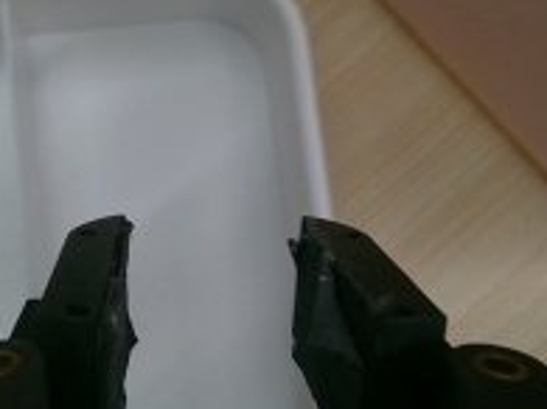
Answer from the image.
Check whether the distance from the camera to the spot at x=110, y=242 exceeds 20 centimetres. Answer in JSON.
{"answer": false}

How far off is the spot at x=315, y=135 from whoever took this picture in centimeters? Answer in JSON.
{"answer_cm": 16.5}

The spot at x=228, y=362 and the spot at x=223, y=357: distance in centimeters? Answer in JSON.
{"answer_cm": 0.2}

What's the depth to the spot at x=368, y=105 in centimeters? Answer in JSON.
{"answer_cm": 19.9}

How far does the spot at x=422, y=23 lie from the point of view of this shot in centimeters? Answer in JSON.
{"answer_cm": 19.5}

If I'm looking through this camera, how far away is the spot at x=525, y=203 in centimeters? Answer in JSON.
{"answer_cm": 20.5}

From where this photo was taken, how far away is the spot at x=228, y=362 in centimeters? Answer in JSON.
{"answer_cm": 17.9}

